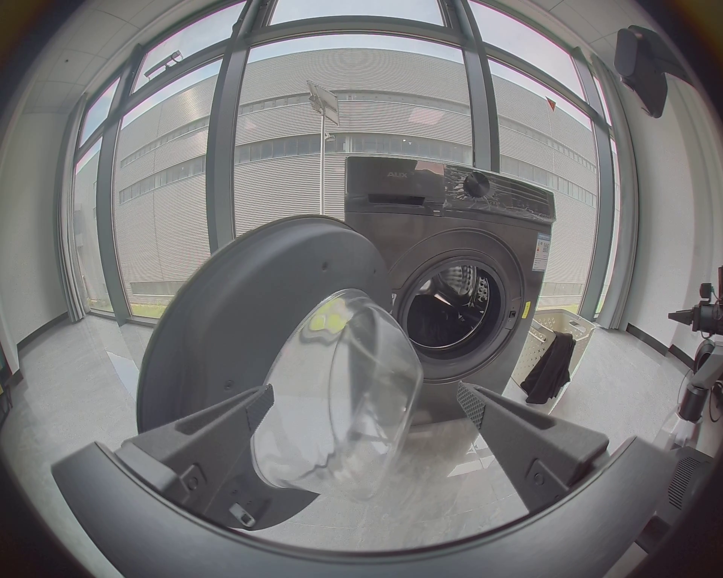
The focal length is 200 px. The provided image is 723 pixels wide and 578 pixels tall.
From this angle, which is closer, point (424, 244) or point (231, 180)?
point (424, 244)

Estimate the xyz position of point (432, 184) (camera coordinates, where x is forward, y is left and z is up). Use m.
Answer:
(0.377, -0.154, 0.225)

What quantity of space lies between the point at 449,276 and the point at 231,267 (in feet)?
2.58

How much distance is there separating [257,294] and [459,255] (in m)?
0.45

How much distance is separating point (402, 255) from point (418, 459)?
651mm

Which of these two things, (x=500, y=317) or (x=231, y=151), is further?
(x=231, y=151)

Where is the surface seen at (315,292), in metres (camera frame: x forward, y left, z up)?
(0.187, 0.043, -0.003)

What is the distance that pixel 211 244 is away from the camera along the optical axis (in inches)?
35.73

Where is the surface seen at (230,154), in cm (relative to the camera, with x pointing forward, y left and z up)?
(85.8, 75.1, 77.3)

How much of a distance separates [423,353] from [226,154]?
1.37 metres

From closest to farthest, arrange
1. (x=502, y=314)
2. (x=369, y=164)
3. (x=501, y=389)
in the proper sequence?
(x=369, y=164) → (x=502, y=314) → (x=501, y=389)

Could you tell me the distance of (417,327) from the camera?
0.67 m

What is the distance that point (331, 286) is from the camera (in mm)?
209

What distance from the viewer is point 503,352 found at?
1.741ft

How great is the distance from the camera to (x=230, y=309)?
114 mm

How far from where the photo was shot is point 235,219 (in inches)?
40.36

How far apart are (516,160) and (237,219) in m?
1.76

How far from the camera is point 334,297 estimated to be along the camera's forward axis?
219 mm

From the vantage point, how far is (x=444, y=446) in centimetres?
53.8

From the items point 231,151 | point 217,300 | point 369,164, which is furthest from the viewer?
point 231,151

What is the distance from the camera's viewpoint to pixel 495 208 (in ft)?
1.27

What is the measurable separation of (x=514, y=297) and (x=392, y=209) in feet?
1.43

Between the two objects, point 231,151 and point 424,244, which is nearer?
point 424,244
